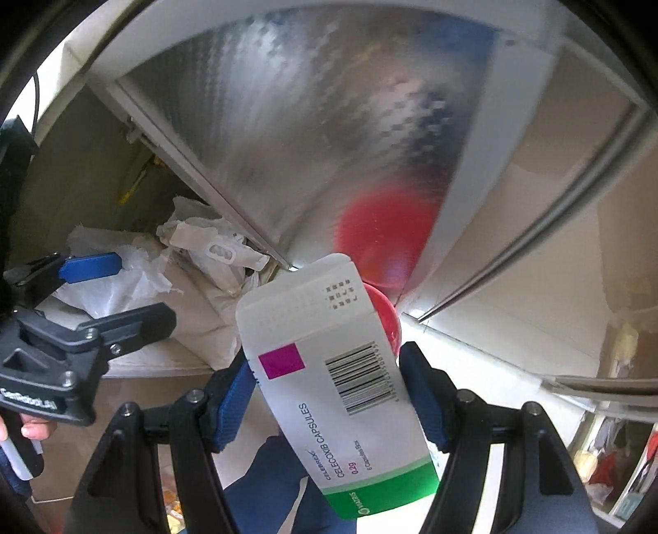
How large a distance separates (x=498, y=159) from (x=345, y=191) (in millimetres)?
117

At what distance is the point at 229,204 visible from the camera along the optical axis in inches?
13.23

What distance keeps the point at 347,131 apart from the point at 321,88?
0.028 m

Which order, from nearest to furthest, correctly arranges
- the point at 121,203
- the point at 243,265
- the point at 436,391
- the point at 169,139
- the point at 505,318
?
the point at 436,391 < the point at 169,139 < the point at 505,318 < the point at 121,203 < the point at 243,265

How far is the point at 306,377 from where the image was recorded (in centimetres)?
8.2

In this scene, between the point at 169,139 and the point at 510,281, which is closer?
the point at 510,281

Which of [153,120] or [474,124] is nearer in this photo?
[474,124]

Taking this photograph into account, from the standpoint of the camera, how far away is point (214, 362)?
0.522 metres

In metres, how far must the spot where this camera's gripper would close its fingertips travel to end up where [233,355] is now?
0.498

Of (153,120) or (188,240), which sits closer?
(153,120)

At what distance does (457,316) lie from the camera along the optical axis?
14.07 inches

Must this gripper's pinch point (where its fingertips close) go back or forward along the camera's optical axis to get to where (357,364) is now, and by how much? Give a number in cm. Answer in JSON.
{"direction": "back", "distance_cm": 4.7}

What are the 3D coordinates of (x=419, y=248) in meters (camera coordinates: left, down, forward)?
(-0.078, -0.028, 0.210)

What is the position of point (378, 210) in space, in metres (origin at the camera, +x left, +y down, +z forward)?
(-0.037, -0.053, 0.183)

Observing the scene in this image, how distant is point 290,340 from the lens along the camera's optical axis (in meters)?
0.084

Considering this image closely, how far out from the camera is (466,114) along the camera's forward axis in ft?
0.226

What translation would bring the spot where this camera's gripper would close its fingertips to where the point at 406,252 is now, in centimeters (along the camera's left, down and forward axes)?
(-7.1, -6.3, 10.0)

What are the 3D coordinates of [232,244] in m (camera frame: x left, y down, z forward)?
(0.198, -0.072, 0.478)

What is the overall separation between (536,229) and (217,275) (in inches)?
21.36

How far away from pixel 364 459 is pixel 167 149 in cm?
30.9

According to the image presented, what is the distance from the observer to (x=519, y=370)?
511mm

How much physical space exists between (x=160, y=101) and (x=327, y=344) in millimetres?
226

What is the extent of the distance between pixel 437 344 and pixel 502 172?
57.2cm

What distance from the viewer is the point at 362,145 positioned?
0.118 m

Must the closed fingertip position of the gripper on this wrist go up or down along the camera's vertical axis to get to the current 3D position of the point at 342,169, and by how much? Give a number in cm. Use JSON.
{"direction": "up", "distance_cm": 10.8}

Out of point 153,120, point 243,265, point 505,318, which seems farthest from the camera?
point 243,265

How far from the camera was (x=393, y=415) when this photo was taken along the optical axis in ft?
0.261
